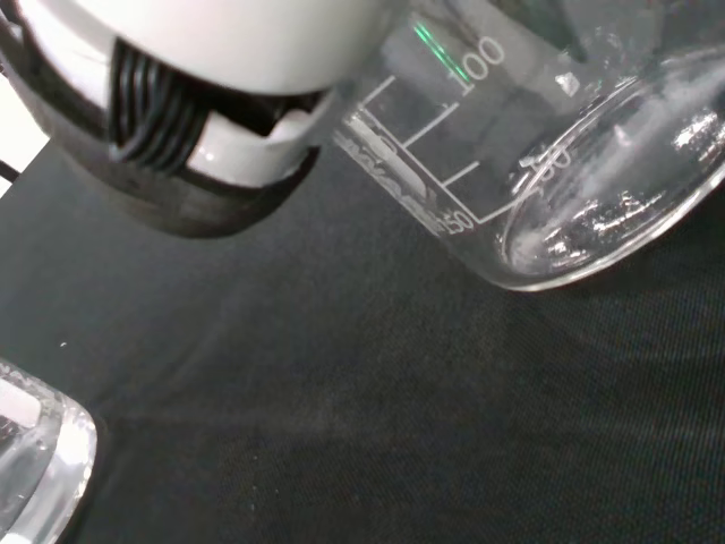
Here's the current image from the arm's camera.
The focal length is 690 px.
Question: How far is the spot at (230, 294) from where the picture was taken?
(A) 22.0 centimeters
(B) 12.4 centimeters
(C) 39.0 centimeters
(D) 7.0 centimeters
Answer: (A) 22.0 centimeters

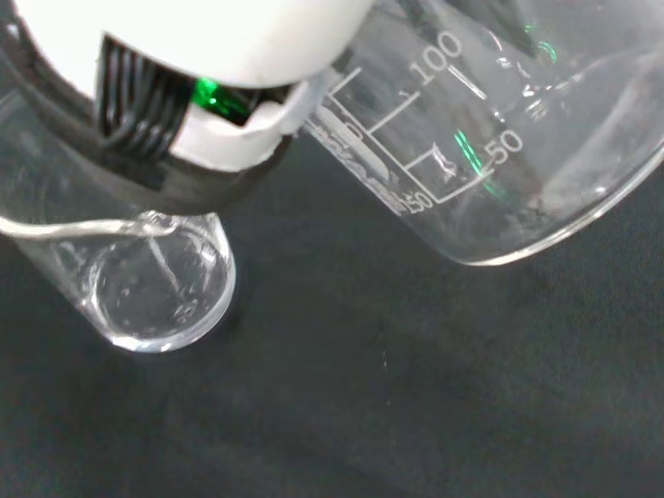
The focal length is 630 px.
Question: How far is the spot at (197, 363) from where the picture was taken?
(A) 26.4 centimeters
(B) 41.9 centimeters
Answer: (A) 26.4 centimeters

